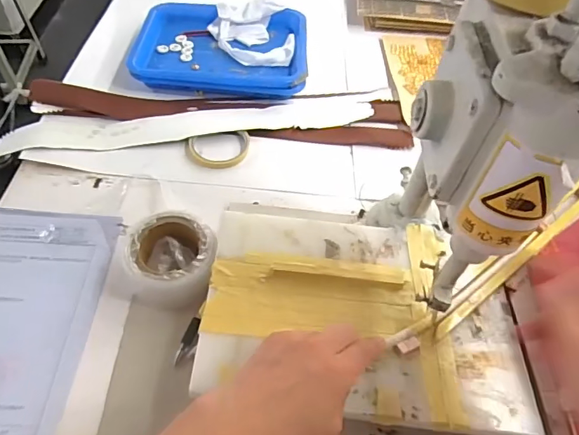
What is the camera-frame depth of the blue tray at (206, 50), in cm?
79.6
